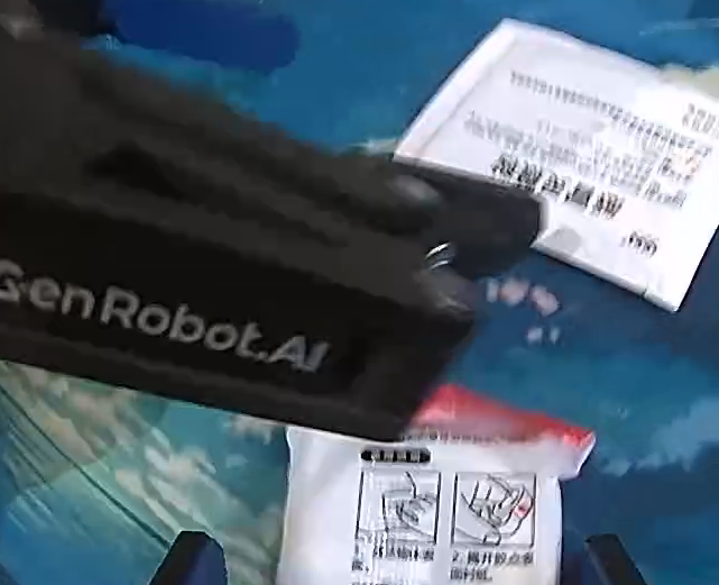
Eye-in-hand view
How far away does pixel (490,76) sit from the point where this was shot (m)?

0.187 m.

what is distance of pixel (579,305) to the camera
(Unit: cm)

14.6 cm.

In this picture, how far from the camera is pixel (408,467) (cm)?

11.9 cm.

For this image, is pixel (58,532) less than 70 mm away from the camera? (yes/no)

No.

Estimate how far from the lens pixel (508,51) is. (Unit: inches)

7.5 in.

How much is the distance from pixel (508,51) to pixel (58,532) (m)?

0.179 m.

